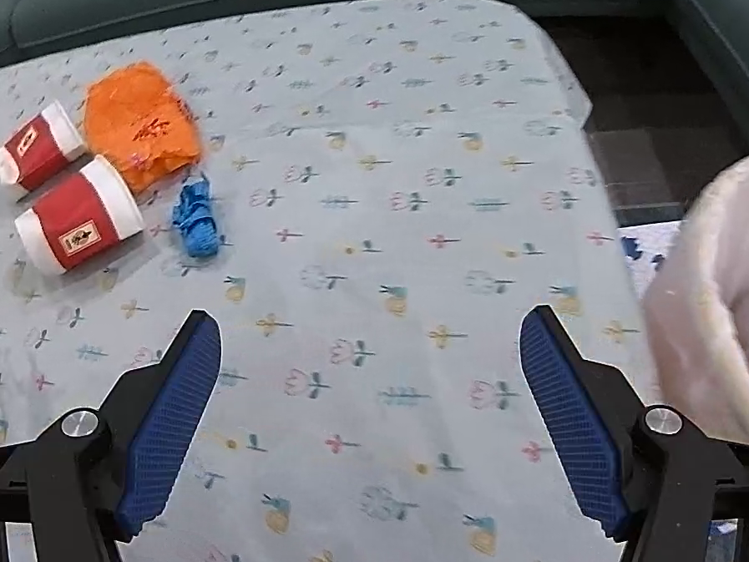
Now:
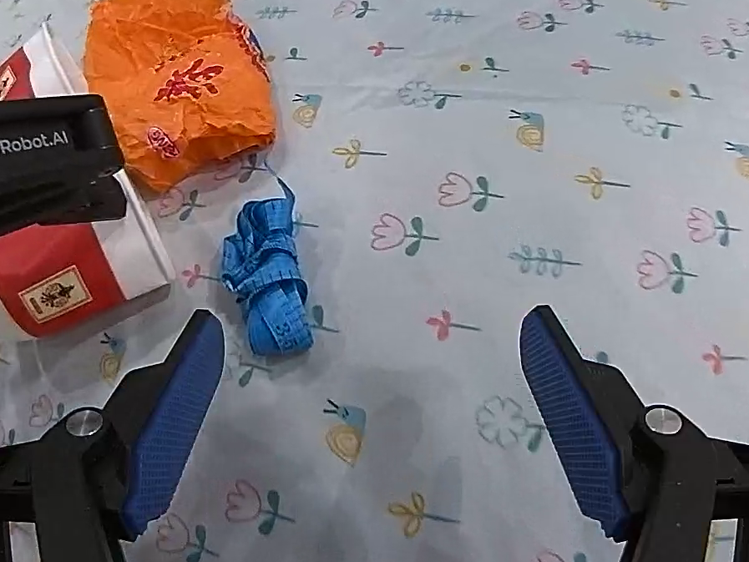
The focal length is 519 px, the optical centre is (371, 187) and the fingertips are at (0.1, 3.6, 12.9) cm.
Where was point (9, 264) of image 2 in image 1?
[52, 223]
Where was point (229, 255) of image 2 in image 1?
[175, 213]
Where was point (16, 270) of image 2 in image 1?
[56, 226]
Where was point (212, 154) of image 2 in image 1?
[165, 168]
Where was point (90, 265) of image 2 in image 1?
[100, 220]
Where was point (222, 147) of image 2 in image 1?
[171, 163]
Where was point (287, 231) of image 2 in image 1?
[205, 197]
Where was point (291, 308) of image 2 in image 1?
[207, 230]
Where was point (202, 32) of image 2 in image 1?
[156, 103]
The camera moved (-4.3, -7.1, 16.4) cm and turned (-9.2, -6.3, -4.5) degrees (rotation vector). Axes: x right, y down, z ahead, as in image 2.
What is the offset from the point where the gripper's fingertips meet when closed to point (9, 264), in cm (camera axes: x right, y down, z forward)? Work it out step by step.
Match in image 1: (52, 223)
Lens distortion: too large to triangulate
Estimated depth ≈ 15.6 cm
Right of the camera ≈ -13.3 cm
Down from the camera ≈ 2.8 cm
Offset = (right, down, depth) - fingertips = (-13.3, 2.8, 15.6) - (0.1, 3.6, 12.9) = (-13.4, -0.8, 2.7) cm
Between the fingers? no
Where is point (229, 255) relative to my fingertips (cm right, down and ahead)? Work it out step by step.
Match in image 1: (175, 213)
Lens distortion: small
Corrected for the turn = (175, 213) rotated by (9.2, 6.3, 4.5) degrees = (239, 117)
Shift in y = 117 - 255 = -138 px
Pixels from centre = 117 - 187 = -70 px
Depth = (focal length * move down - pixels from centre * move ahead) / shift = (519 * (-7.1) - (-70) * 16.4) / (-138) = (-3684.9 - (-1148)) / (-138) = -2536.9 / (-138) = 18.4 cm
Right of the camera ≈ -5.2 cm
Down from the camera ≈ 2.4 cm
Offset = (right, down, depth) - fingertips = (-5.2, 2.4, 18.4) - (0.1, 3.6, 12.9) = (-5.3, -1.2, 5.5) cm
Between the fingers? no
